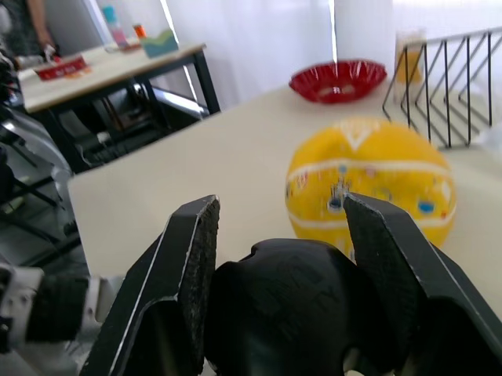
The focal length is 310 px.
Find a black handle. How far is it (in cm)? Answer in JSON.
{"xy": [289, 304], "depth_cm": 6.7}
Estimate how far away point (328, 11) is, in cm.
92.1
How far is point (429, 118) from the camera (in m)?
0.54
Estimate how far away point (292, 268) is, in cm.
7.5
